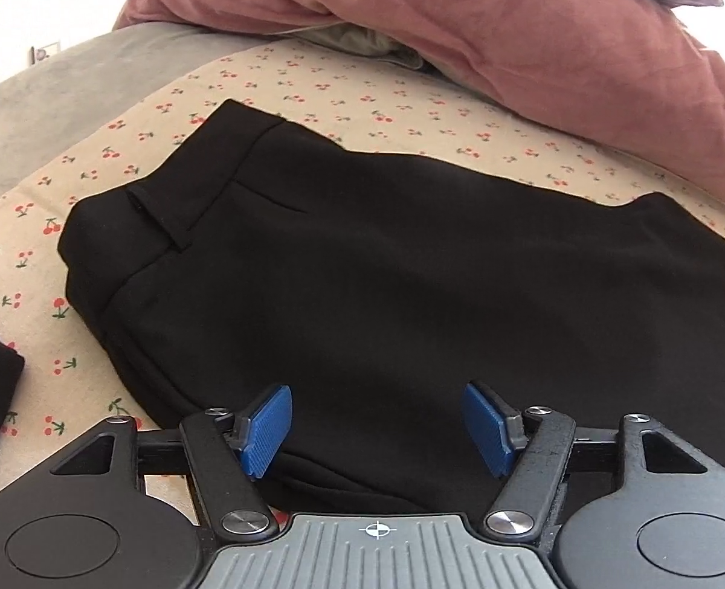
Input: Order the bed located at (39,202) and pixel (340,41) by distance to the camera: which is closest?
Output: bed located at (39,202)
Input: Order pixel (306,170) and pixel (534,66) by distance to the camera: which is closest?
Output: pixel (306,170)
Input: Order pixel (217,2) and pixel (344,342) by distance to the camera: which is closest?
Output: pixel (344,342)
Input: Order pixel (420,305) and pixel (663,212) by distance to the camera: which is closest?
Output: pixel (420,305)
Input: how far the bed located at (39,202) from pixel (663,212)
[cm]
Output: 44.1
